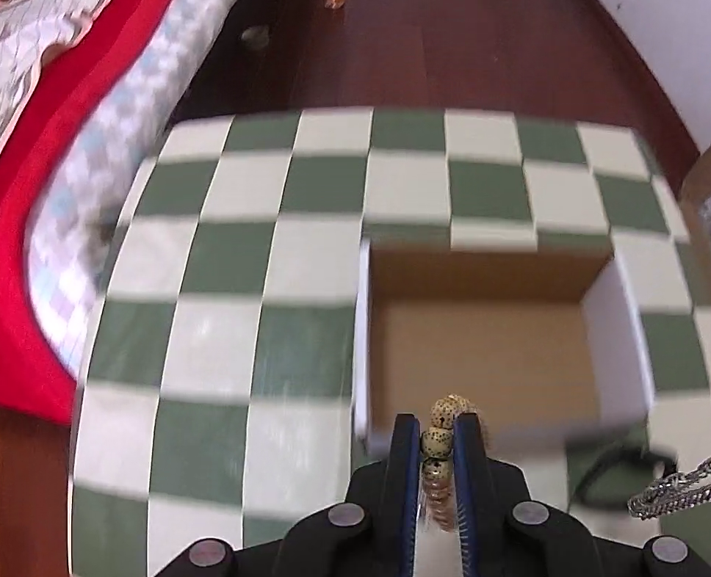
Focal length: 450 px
Q1. Taking depth into account, what's the distance between the spot at (255, 280) and the spot at (591, 361)? Round it. Use a full sentence.
A1. Measured in 3D, the distance from the spot at (255, 280) to the spot at (591, 361) is 0.28 m.

Q2. What's the distance to the spot at (590, 193) from the camera position? Round it. Use a full sentence.
A2. Relative to the camera, the spot at (590, 193) sits at a depth of 0.39 m.

Q3. Which is further off, the spot at (590, 468) or the spot at (322, 528)? Use a full sentence.
A3. Of the spot at (590, 468) and the spot at (322, 528), the one farther from the camera is the spot at (590, 468).

Q4. does the spot at (625, 35) exceed 0.6 m in distance from the camera
A4. yes

Q5. At what distance from the camera does the spot at (591, 361) appear? Round it. Use a full sentence.
A5. Along the camera's viewing axis, the spot at (591, 361) is 0.31 m out.

Q6. The spot at (288, 102) is how far from the camera? Round it. Use a full sentence.
A6. The camera sees the spot at (288, 102) at a depth of 1.14 m.

Q7. Could you work out the distance between the spot at (590, 193) and the spot at (322, 528)? Round it. Use a full sentence.
A7. Going straight from the spot at (590, 193) to the spot at (322, 528) covers 0.42 m.

